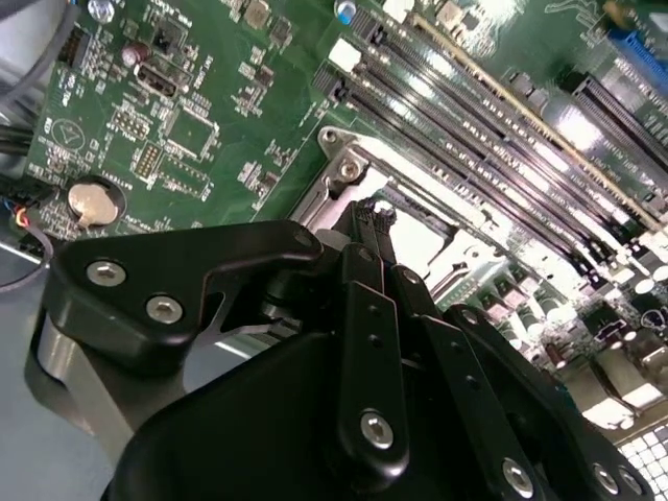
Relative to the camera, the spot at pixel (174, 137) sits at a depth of 16 centimeters.
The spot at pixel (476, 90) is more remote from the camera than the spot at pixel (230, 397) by 8 centimeters.
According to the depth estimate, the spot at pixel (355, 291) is 10 centimeters from the camera.
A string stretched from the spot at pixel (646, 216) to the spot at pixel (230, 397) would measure 17 centimeters.
